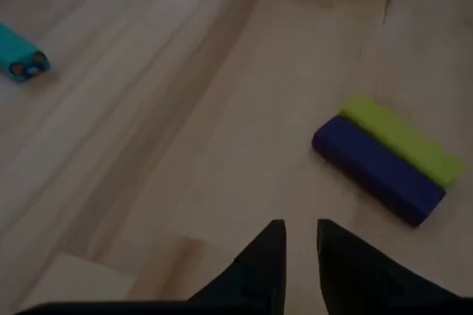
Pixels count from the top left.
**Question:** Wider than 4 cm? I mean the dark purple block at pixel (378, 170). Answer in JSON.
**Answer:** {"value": false}

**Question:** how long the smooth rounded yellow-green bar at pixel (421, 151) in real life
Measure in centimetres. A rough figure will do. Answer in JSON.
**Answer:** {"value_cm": 8}

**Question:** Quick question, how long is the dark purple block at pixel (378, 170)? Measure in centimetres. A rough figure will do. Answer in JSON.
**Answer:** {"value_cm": 7}

